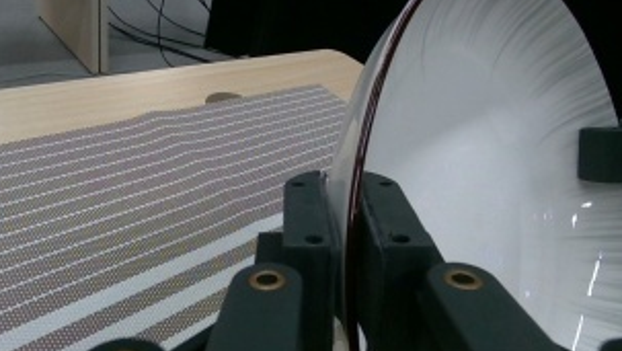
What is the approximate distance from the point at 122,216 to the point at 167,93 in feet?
0.578

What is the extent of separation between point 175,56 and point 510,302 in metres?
2.005

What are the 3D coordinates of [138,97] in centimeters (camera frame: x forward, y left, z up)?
(41.2, 16.0, 7.2)

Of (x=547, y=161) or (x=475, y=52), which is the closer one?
(x=475, y=52)

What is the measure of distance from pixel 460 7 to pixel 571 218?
11.4cm

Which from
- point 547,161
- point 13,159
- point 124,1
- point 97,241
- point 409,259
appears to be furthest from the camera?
point 124,1

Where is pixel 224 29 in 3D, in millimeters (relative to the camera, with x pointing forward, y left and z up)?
(1609, 311, 526)

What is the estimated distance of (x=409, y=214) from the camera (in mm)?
86

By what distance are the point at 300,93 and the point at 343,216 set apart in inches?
17.00

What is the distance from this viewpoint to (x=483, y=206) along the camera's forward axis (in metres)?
0.181

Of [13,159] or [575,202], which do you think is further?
[13,159]

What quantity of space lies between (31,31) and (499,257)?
2.122 metres

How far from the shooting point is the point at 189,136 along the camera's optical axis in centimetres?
38.2

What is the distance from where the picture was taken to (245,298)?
6.5 centimetres

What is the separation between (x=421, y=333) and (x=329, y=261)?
0.064ft

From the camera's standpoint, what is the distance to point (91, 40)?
5.269 feet

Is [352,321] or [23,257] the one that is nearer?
[352,321]

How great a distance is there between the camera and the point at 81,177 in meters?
0.310

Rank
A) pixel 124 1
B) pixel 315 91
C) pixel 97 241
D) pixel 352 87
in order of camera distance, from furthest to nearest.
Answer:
pixel 124 1 > pixel 352 87 > pixel 315 91 > pixel 97 241

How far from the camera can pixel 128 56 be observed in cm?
181.7

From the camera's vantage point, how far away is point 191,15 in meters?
2.273

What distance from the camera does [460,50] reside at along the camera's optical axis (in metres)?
0.158

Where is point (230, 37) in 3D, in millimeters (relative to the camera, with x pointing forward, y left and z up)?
(1609, 289, 496)
